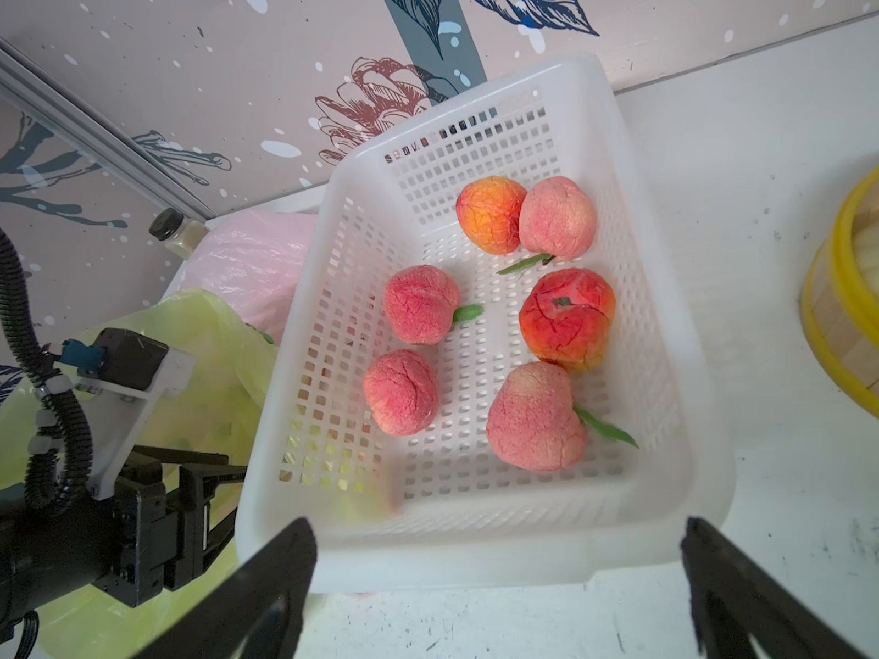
To place the round bamboo steamer at the white perforated plastic basket at pixel [479, 548], the robot would have to move it horizontally to the left in the image.
the on-screen vertical direction for getting the white perforated plastic basket at pixel [479, 548] to the round bamboo steamer is up
